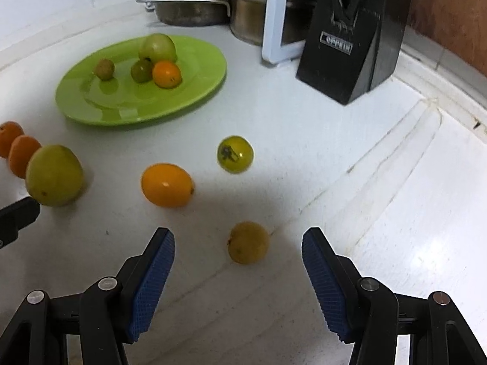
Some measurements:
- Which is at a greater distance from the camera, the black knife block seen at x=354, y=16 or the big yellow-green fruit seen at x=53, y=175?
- The black knife block
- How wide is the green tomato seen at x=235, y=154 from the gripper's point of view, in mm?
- 30 millimetres
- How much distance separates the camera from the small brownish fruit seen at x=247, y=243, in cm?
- 15.4 centimetres
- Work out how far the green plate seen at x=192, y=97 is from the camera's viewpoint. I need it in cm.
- 25.5 centimetres
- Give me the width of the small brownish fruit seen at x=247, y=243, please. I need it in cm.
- 2.5 centimetres
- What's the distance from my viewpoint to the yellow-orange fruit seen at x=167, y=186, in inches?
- 6.9 inches
